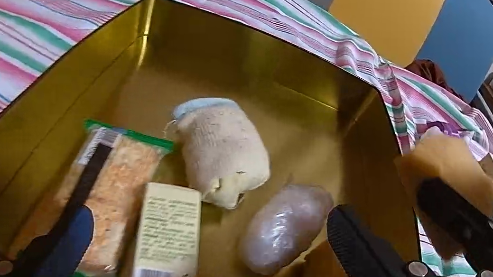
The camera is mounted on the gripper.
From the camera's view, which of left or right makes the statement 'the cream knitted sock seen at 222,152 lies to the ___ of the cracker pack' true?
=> right
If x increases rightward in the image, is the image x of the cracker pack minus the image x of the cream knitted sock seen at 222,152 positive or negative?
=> negative
